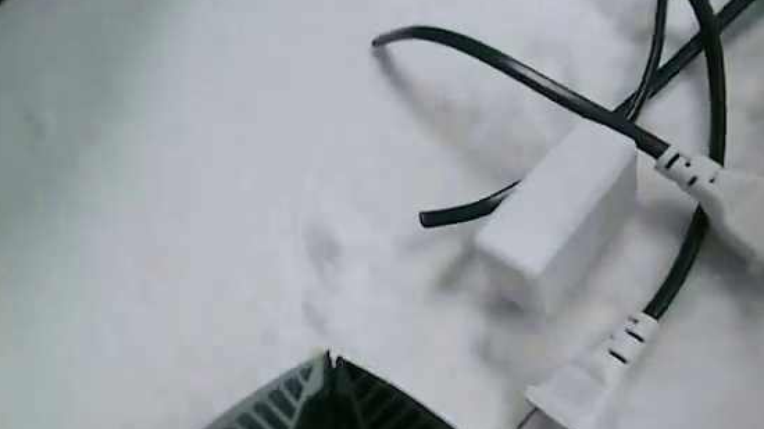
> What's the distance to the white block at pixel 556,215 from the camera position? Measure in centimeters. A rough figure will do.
About 14 cm from the camera.
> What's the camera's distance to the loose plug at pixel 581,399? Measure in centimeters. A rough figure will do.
Roughly 15 cm.
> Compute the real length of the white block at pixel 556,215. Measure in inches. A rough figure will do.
around 2 in
